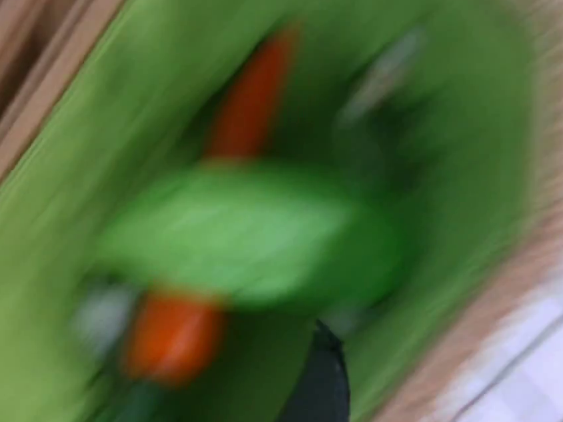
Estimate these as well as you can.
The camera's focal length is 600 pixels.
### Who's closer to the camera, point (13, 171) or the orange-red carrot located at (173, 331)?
From the camera's viewpoint, the closer of point (13, 171) and the orange-red carrot located at (173, 331) is point (13, 171).

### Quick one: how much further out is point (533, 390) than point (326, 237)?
Measured from the camera, point (533, 390) sits behind point (326, 237) by 90 mm.

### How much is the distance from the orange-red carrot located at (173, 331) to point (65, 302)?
The orange-red carrot located at (173, 331) and point (65, 302) sit about 60 mm from each other.

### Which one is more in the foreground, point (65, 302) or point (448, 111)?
Between point (65, 302) and point (448, 111), the one more in the foreground is point (448, 111).

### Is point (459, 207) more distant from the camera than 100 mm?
Yes.

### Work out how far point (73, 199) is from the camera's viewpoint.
Point (73, 199) appears at a camera distance of 236 mm.

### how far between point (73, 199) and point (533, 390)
As the crow flies, point (73, 199) to point (533, 390) is 237 mm.

